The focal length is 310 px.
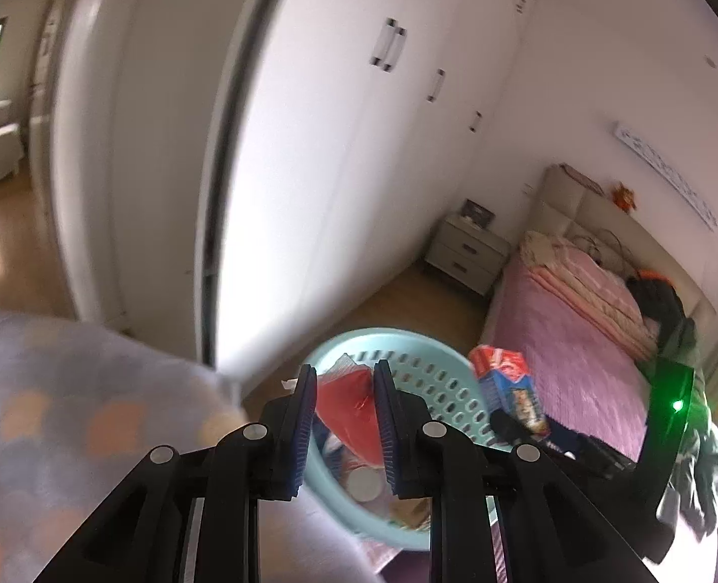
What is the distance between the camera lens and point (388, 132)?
769 mm

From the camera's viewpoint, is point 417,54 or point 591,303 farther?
point 591,303

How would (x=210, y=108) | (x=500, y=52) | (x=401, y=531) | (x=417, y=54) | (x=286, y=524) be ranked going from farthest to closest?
(x=500, y=52) → (x=417, y=54) → (x=210, y=108) → (x=401, y=531) → (x=286, y=524)

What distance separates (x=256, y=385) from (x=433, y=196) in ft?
4.154

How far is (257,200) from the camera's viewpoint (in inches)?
19.20

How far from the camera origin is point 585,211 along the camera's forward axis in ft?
4.949

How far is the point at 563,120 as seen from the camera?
4.885 ft

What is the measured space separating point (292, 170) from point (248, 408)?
75.7 centimetres

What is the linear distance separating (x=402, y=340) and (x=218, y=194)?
1.130 feet

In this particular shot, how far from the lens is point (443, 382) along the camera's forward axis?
0.395 m

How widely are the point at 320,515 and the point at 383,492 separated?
8.15 inches

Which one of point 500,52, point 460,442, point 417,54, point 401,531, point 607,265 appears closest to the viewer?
point 460,442

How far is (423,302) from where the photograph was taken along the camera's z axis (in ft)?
5.881

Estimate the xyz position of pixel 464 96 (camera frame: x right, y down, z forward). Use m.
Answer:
(0.471, -0.851, 1.104)

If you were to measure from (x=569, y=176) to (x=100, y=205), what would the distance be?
229.8 centimetres

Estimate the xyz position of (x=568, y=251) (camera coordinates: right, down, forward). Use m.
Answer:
(1.107, -0.212, 1.349)

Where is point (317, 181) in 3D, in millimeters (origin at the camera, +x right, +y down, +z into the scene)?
(-86, -233, 622)

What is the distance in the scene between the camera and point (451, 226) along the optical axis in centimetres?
188.6

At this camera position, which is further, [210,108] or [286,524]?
[210,108]

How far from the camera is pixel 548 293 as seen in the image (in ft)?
4.094

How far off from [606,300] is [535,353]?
80.8cm

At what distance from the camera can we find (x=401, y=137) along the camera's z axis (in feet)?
2.802
